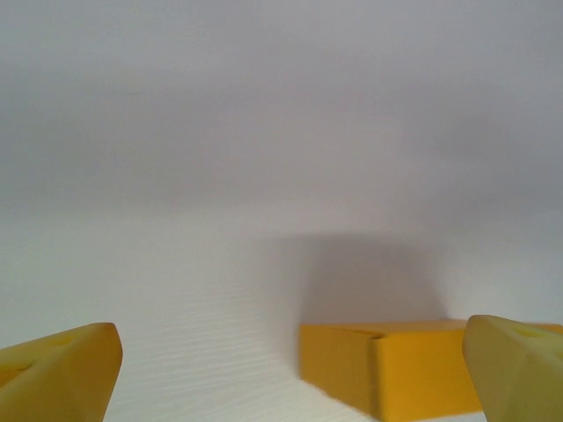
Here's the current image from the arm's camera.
Input: What distance separates point column 348, row 223 from the camera?
A. 31 centimetres
B. 79 centimetres
C. 49 centimetres
Output: A
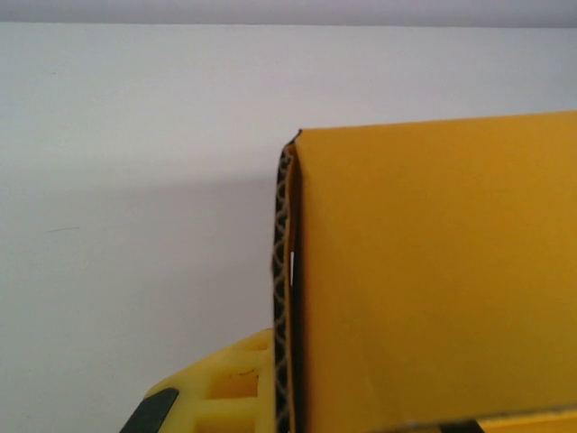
Input: What distance separates point column 127, row 403 from the camera?
A. 164 centimetres
B. 77 centimetres
C. 36 centimetres
D. 17 centimetres
Output: D
